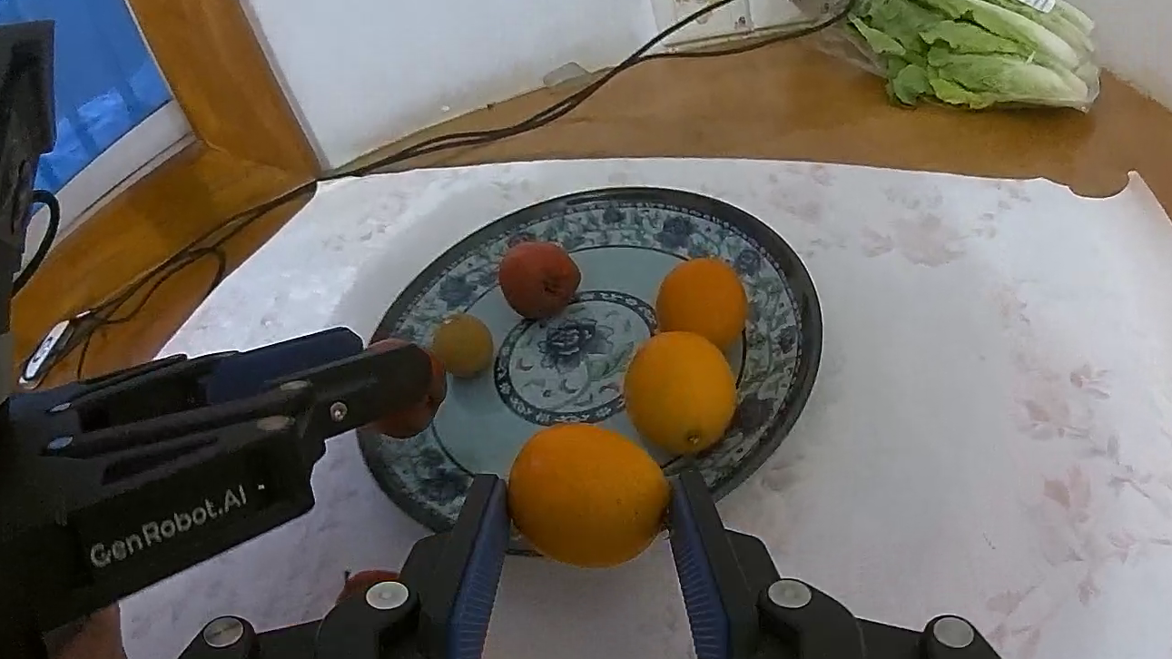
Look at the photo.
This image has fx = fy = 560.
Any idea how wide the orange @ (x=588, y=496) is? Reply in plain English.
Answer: Looks like 34 mm.
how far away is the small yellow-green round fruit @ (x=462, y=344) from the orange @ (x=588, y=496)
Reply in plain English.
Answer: The distance is about 111 mm.
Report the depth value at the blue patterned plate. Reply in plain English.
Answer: Close to 210 mm.
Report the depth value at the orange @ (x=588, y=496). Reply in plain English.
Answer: 111 mm, roughly.
